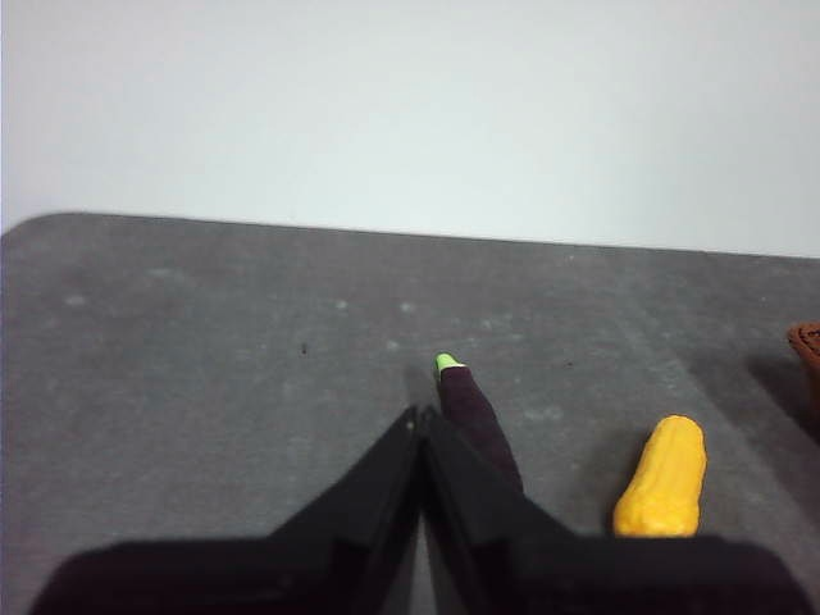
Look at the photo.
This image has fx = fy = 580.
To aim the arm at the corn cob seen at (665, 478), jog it 15 cm right and 15 cm down.
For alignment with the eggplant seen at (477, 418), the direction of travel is right.
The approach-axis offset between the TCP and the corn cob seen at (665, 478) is 18 cm.
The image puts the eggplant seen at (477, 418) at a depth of 39 cm.
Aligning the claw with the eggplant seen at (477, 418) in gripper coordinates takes 4 cm right and 13 cm down.
